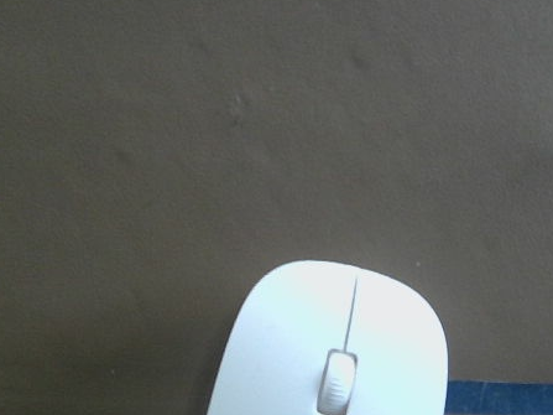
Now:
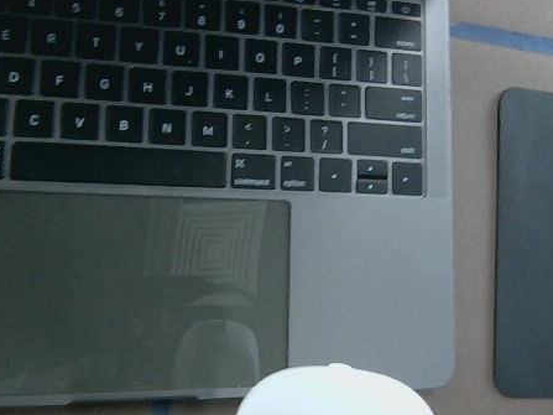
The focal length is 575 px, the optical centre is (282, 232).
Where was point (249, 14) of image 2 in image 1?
out of view
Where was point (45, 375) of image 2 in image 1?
out of view
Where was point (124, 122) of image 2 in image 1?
out of view
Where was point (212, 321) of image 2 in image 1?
out of view
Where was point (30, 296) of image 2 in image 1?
out of view
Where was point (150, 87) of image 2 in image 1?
out of view
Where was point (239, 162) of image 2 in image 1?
out of view
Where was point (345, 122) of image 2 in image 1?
out of view
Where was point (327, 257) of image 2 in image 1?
out of view
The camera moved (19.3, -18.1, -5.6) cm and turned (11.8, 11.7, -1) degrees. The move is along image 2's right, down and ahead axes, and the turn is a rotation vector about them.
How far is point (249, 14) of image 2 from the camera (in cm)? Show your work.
Match in image 1: out of view, so can't triangulate
Depth ≈ 28.2 cm
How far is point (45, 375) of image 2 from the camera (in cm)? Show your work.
Match in image 1: out of view, so can't triangulate
Depth ≈ 24.7 cm
